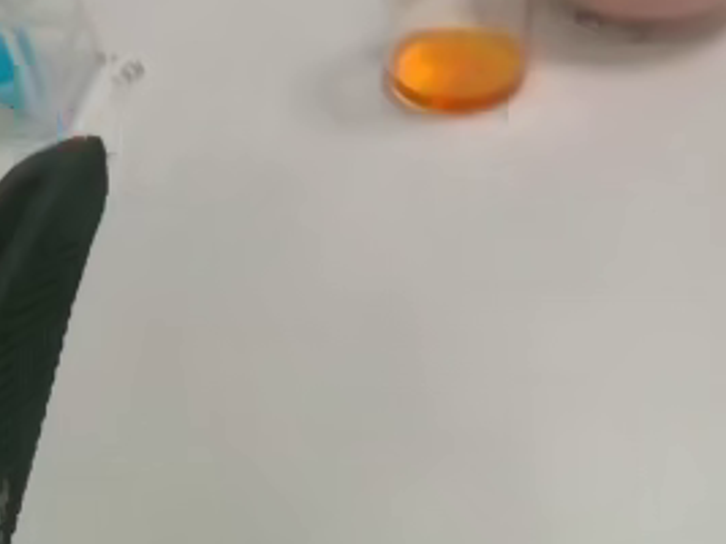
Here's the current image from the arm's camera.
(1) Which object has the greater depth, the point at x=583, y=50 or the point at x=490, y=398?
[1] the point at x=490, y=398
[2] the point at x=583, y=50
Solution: 2
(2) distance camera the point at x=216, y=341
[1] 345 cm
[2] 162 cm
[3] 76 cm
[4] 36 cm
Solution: 4
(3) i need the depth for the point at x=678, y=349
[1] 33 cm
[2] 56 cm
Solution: 1
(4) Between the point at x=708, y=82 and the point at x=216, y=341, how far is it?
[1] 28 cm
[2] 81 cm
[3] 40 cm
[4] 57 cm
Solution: 1
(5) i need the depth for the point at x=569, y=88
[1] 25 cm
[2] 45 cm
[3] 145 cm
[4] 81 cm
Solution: 2
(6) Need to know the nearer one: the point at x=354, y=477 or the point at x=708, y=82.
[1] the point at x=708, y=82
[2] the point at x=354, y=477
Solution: 2
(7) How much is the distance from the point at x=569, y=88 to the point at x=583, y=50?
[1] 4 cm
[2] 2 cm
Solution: 1
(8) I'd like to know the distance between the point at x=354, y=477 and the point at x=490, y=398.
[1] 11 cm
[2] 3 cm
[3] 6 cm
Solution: 3
